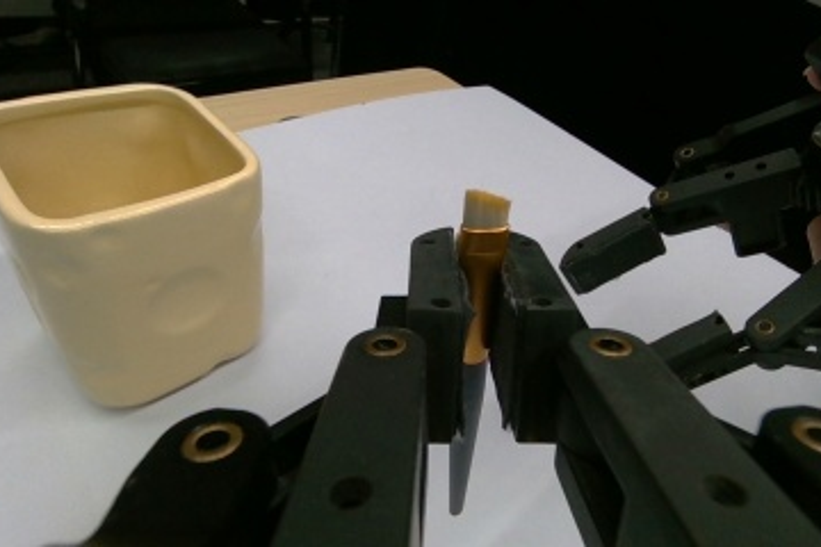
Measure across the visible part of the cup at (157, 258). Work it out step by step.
True span ≈ 12.9 cm
Edges: (77, 92), (210, 369)
Apparent span = √((210 − 77)² + (369 − 92)²) = 307 px
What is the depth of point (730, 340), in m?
0.152
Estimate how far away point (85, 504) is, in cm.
19.2
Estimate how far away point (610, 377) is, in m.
0.067
